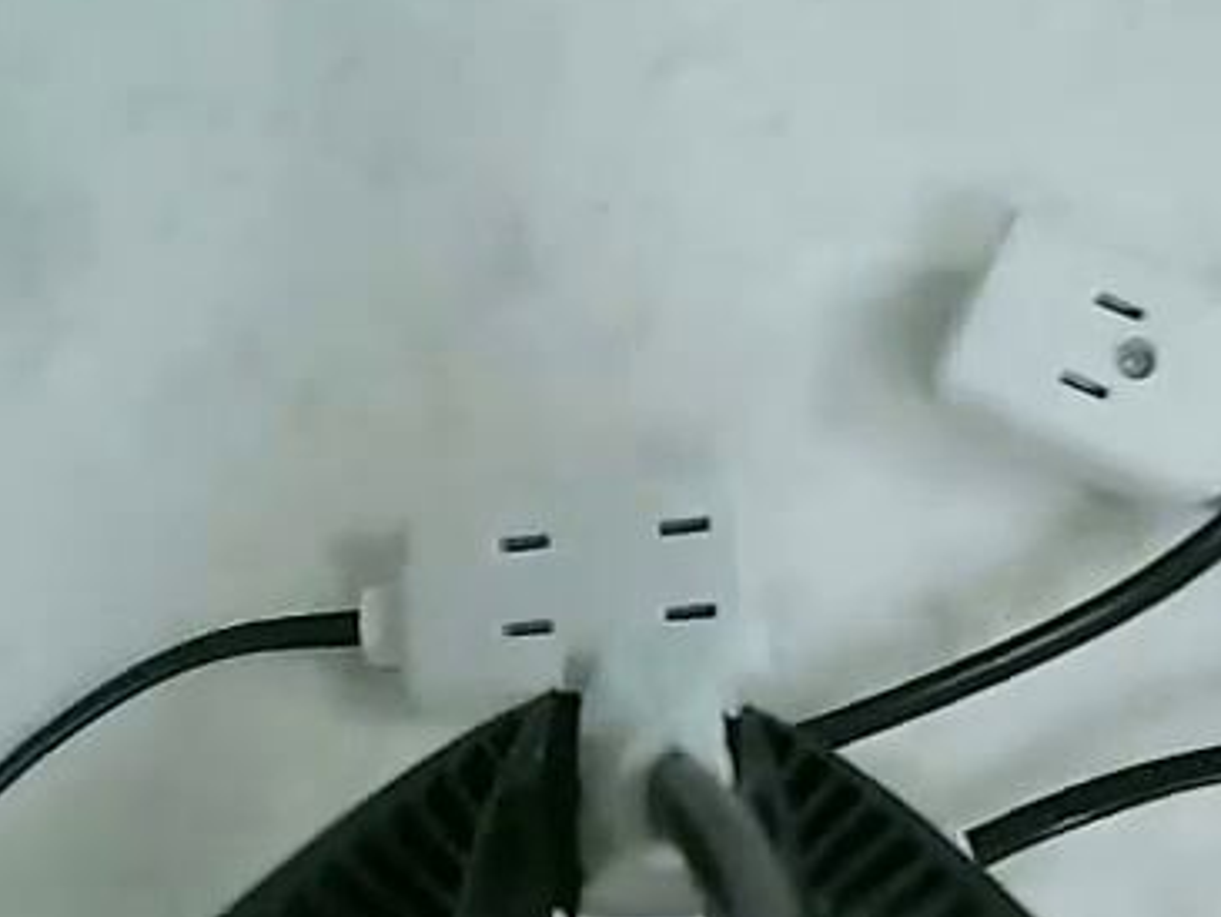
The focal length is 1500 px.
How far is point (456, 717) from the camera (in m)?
0.208
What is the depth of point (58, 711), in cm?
21.0
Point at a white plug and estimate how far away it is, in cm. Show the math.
Position in the image: (1152, 379)
Edges: (1085, 471), (1180, 279)
Apparent size = sqrt((1180 - 1085)^2 + (471 - 279)^2) = 214 px
Physical size: about 2.9 cm
Depth = focal length * physical size / apparent size = 1500 * 2.9 / 214 = 20.3 cm
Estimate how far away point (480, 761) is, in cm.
12.7
